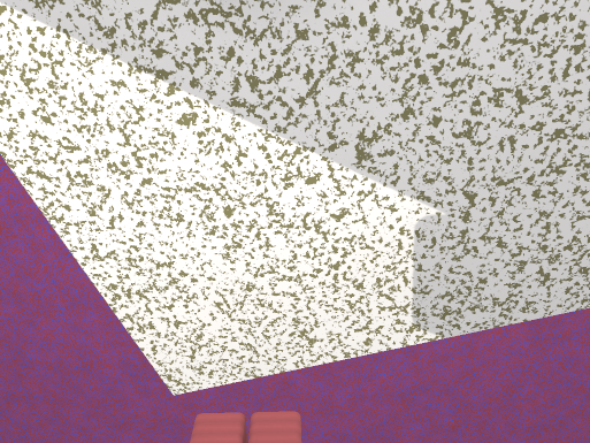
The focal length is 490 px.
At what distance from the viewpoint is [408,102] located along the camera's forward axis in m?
0.24

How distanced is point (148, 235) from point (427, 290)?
0.17 meters

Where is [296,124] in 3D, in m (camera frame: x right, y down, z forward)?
(0.001, -0.048, 0.249)

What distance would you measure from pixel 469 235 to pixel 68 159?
8.83 inches

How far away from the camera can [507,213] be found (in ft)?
0.89

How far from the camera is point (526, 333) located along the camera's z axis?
138.6 cm

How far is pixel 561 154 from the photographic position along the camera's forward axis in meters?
0.25

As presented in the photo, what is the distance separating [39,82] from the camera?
243 mm

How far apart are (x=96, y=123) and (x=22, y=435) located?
1894 mm

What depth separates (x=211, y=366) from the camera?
345mm

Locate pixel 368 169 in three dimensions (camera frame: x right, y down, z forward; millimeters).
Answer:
(39, -27, 261)

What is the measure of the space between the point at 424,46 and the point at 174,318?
8.66 inches

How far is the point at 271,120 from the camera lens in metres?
0.25

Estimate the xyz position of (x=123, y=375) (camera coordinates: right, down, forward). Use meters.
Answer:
(-0.541, 0.487, 1.541)

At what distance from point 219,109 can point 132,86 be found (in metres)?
0.04

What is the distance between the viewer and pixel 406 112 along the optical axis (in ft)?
0.80

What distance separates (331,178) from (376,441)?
1.63m

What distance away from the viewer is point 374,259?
0.955 ft
